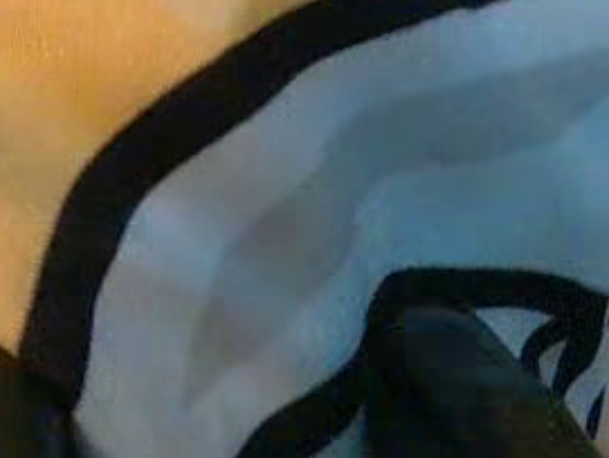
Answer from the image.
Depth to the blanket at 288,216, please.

Roughly 82 millimeters.

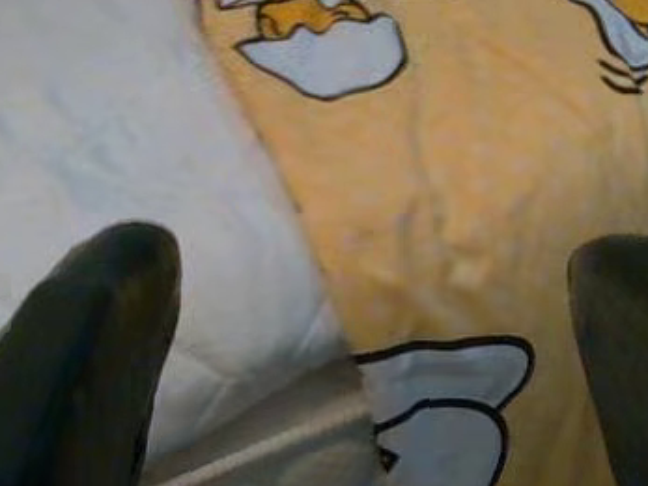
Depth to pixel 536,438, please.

Roughly 501 millimeters.

